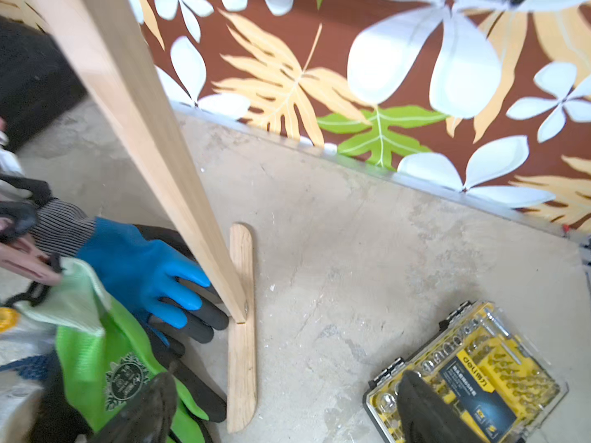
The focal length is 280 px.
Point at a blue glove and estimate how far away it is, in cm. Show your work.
Pixel: (138, 267)
Edge pixels: (88, 240), (223, 329)
Apparent size = √((223 - 88)² + (329 - 240)²) = 162 px
True size ≈ 16.4 cm
Depth = focal length · true size / apparent size = 280 · 16.4 / 162 = 28.3 cm
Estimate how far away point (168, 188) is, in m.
0.114
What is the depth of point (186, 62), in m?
0.464
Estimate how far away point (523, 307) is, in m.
0.366
